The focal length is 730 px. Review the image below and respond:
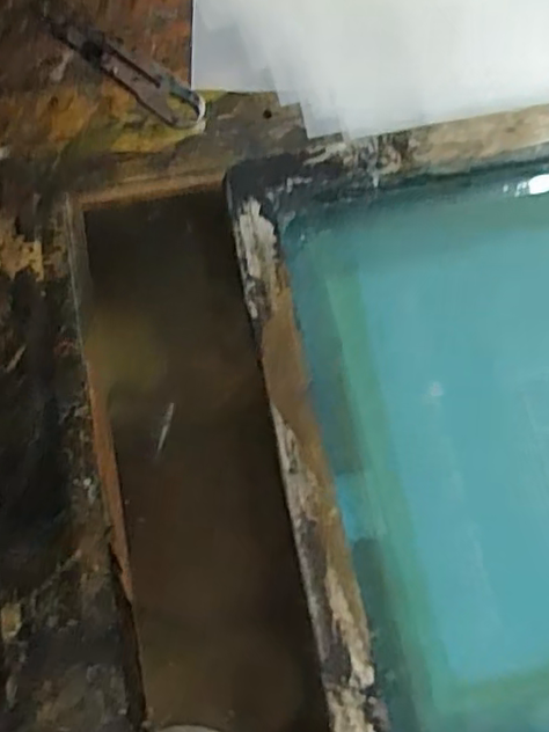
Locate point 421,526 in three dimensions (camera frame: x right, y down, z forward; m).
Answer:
(0.088, 0.097, 0.465)

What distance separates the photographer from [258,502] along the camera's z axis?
0.708 meters

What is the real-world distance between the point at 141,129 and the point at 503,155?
24.6 centimetres

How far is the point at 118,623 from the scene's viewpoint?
17.54 inches

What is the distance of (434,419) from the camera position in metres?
0.480

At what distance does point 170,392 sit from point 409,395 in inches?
12.02

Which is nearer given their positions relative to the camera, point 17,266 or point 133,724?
point 133,724

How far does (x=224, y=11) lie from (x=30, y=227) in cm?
23.0

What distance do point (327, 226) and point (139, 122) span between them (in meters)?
0.153

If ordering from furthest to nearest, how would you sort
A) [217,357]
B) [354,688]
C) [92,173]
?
[217,357], [92,173], [354,688]

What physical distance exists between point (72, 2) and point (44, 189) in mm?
155

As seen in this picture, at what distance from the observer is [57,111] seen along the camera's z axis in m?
0.507

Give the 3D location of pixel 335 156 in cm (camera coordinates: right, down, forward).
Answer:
(3.8, -13.8, 47.6)

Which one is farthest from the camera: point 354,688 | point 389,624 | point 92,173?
point 92,173

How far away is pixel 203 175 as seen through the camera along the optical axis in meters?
0.502

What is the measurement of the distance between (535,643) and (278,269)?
0.268 m

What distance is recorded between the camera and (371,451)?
1.551ft

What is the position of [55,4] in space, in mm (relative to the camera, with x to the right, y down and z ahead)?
(-166, -274, 523)

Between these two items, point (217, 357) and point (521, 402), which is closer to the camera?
point (521, 402)

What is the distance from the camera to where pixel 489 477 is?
0.477 m

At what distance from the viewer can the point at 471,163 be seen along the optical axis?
0.488m

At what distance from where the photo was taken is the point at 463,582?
46.1cm
